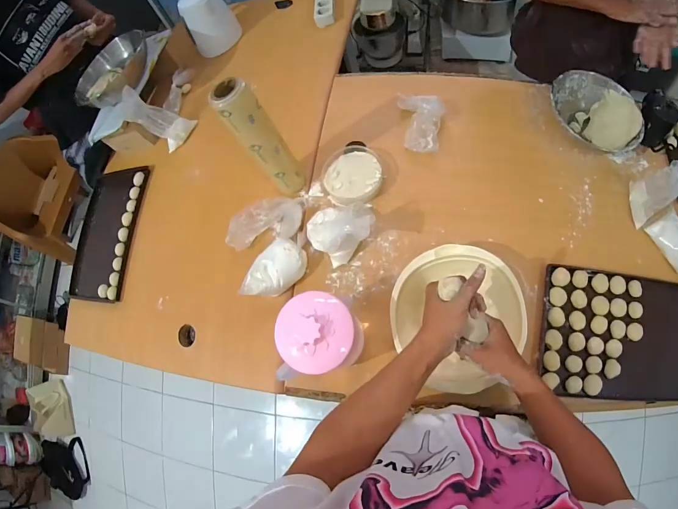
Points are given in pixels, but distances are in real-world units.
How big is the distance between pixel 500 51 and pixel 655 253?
1.276 meters

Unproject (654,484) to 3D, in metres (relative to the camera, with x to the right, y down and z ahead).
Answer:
(1.208, 0.921, 0.884)

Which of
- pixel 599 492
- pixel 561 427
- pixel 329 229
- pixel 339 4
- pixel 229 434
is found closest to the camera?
pixel 599 492

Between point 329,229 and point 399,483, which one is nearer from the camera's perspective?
point 399,483

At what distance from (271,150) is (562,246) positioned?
0.561 metres

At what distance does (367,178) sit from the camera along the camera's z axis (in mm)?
719

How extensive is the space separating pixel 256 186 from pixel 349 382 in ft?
1.563

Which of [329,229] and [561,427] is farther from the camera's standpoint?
[329,229]

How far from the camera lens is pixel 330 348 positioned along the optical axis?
0.520 metres

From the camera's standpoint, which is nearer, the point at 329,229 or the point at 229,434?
the point at 329,229

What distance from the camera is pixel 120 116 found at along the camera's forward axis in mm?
816

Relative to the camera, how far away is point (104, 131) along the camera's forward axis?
0.840 metres

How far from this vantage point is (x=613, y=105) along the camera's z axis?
59.4 cm

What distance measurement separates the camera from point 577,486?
0.305 metres

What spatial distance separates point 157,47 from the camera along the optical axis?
0.899m

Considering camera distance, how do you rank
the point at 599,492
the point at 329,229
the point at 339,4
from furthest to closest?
the point at 339,4 > the point at 329,229 > the point at 599,492

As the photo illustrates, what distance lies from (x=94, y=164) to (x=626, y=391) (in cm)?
147.3

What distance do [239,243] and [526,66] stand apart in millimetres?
742

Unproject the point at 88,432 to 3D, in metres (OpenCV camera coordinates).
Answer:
(-1.372, 0.862, 1.492)

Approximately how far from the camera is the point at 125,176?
3.033 ft

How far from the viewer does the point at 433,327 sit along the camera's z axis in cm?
44.0

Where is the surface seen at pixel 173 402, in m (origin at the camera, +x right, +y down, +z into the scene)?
(-0.768, 0.629, 1.481)

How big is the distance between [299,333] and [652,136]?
0.838 m
